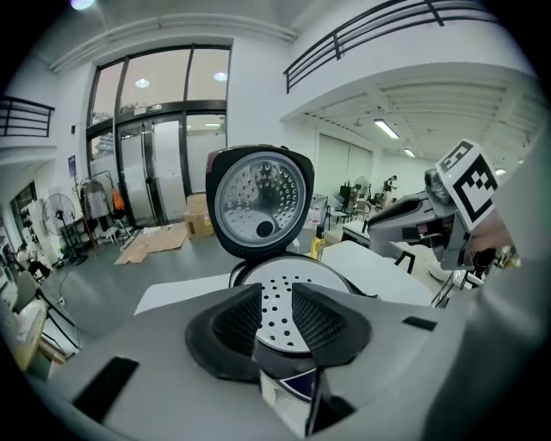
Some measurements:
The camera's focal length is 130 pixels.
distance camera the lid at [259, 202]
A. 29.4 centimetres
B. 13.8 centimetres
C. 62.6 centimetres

A.

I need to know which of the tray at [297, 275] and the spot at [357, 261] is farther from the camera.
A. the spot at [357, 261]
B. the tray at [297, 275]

A.

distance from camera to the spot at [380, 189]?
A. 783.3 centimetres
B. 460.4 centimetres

B.

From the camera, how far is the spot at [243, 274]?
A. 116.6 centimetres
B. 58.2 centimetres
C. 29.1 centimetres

C.

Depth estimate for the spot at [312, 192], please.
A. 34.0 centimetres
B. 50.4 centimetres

A.

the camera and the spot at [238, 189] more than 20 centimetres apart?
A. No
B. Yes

B.

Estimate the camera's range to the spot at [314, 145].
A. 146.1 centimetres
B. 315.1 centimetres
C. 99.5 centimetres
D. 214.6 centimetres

B.

